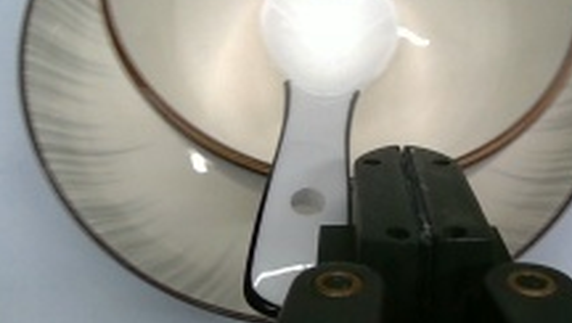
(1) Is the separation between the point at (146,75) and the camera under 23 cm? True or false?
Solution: true
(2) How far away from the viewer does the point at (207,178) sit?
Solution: 18.2 cm
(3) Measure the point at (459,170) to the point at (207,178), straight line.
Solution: 9.5 cm
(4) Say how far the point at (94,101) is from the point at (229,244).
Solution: 6.5 cm
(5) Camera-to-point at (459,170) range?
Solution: 10.6 cm
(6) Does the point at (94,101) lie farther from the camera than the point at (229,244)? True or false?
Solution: true
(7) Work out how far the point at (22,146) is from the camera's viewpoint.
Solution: 20.7 cm
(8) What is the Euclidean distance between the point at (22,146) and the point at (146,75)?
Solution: 8.6 cm
